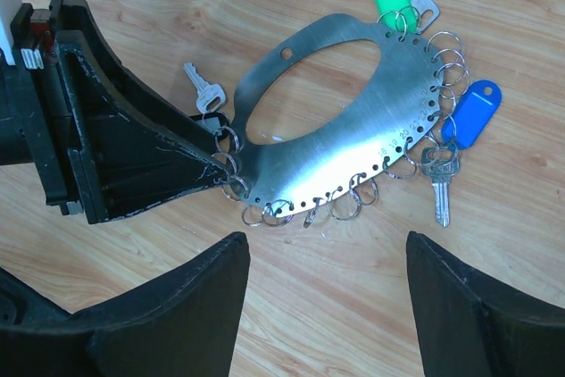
Looking at this image, would you say the silver key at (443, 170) sits to the right of the gripper?
Yep.

Is the blue tag to the right or left of the gripper in the image?
Right.

Should the silver key go down or up in the frame in order to reach the blue tag?
Up.

